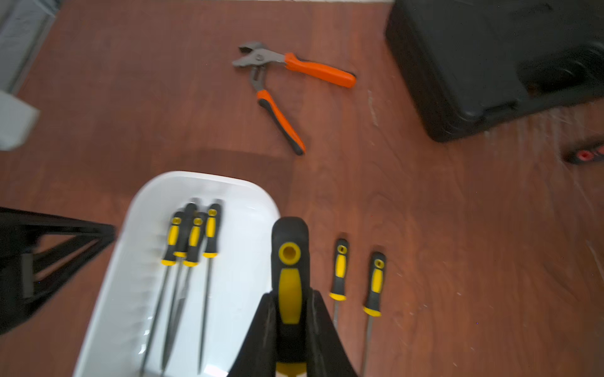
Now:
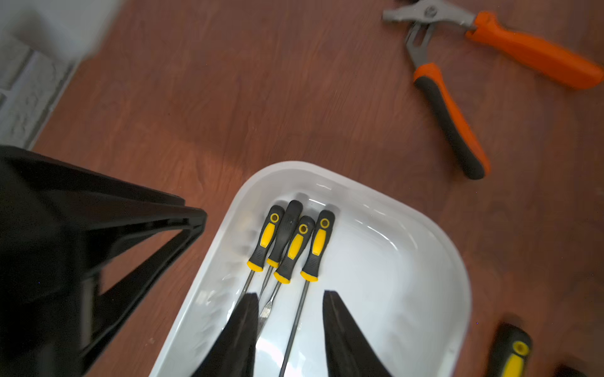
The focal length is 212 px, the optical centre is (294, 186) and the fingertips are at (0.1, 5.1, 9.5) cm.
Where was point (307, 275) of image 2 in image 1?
[208, 253]
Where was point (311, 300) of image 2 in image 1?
[216, 271]
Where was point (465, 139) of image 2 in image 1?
[286, 132]
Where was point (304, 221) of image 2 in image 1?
[198, 216]
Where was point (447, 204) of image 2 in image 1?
[294, 176]
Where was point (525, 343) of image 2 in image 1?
[344, 246]
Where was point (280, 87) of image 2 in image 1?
[171, 126]
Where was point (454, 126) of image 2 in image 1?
[281, 125]
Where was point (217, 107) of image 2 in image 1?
[123, 153]
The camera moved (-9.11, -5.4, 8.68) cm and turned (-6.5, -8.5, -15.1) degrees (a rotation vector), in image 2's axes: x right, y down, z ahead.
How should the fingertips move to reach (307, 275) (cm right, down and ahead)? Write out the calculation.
In image 1: (208, 253)
Lens distortion: small
Without the rotation = (208, 253) rotated by (6.5, 8.5, 15.1) degrees = (234, 206)
Shift in x = 234 - 307 = -73 px
Pixels from centre = 234 - 294 = -60 px
Depth = (focal length × move right - pixels from centre × move ahead) / shift = (212 × (-9.11) - (-60) × 8.68) / (-73) = (-1931.32 - (-520.8)) / (-73) = -1410.52 / (-73) = 19.3 cm
Right of the camera ≈ 1.2 cm
Down from the camera ≈ 7.6 cm
Offset = (right, down, depth) - fingertips = (1.2, 7.6, 19.3) - (0.1, 5.1, 9.5) = (1.1, 2.5, 9.8) cm
Between the fingers? no
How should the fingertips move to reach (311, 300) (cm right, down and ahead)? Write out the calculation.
In image 1: (216, 271)
Lens distortion: small
Without the rotation = (216, 271) rotated by (6.5, 8.5, 15.1) degrees = (237, 224)
Shift in y = 224 - 300 = -76 px
Pixels from centre = 224 - 186 = 38 px
Depth = (focal length × move down - pixels from centre × move ahead) / shift = (212 × (-5.4) - 38 × 8.68) / (-76) = (-1144.8 - 329.84) / (-76) = -1474.64 / (-76) = 19.4 cm
Right of the camera ≈ 1.6 cm
Down from the camera ≈ 9.8 cm
Offset = (right, down, depth) - fingertips = (1.6, 9.8, 19.4) - (0.1, 5.1, 9.5) = (1.5, 4.7, 9.9) cm
Between the fingers? no
